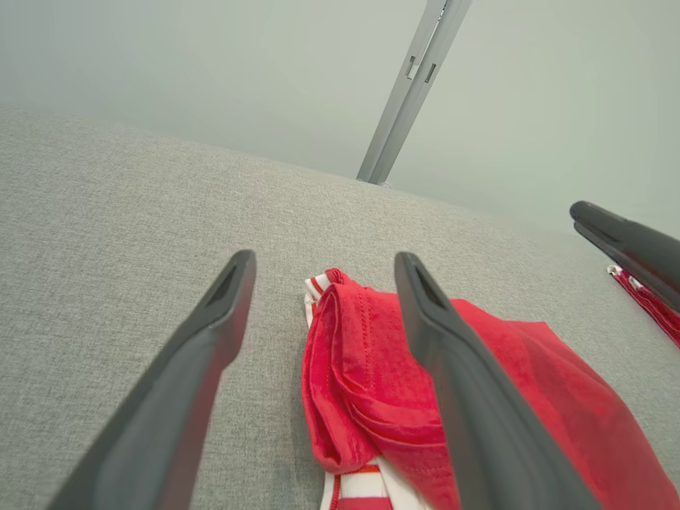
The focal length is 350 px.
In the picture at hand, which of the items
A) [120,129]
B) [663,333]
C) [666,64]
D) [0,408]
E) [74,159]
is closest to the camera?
[0,408]

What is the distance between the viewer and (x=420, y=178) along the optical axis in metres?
0.807

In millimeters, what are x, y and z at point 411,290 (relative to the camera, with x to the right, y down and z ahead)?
(19, 9, 92)

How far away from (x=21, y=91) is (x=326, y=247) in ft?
2.276

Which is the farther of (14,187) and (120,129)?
(120,129)

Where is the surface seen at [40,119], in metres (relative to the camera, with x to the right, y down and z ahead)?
(-0.308, -0.140, 0.317)

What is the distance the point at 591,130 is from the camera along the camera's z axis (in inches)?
30.71

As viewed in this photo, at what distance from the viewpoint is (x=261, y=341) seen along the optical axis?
21.1cm

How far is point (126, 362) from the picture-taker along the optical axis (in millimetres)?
172

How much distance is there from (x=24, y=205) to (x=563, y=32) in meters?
0.858

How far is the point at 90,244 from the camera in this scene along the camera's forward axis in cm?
21.7

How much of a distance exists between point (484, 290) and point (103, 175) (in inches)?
14.08

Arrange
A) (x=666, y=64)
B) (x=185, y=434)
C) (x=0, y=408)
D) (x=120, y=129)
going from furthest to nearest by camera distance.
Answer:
(x=666, y=64) > (x=120, y=129) > (x=0, y=408) > (x=185, y=434)

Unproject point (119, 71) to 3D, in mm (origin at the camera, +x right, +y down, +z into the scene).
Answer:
(-394, -329, 567)

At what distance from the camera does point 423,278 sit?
96mm

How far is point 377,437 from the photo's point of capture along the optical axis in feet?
0.542

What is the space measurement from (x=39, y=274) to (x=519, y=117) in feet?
2.753

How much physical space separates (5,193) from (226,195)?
16.5 cm

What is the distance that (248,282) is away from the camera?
0.093m

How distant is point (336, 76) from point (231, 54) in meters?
0.193

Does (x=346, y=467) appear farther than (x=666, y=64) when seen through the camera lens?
No

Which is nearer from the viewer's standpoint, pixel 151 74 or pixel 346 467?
pixel 346 467

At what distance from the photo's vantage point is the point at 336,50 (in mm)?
604
